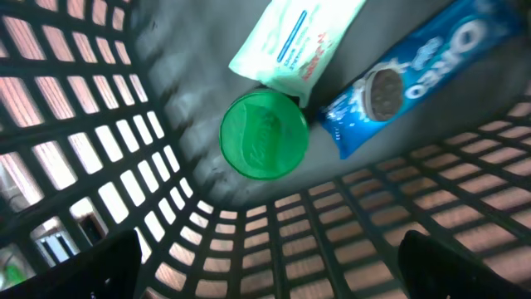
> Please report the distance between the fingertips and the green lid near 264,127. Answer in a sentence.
Distance is 0.110 metres.
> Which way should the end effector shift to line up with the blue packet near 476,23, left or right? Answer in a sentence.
It's right for the blue packet.
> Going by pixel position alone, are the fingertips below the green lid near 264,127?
Yes.
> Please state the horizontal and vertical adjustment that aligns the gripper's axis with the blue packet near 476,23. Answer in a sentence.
Go 0.190 metres right and 0.069 metres up.
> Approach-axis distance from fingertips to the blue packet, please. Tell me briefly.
About 0.198 metres, forward only.
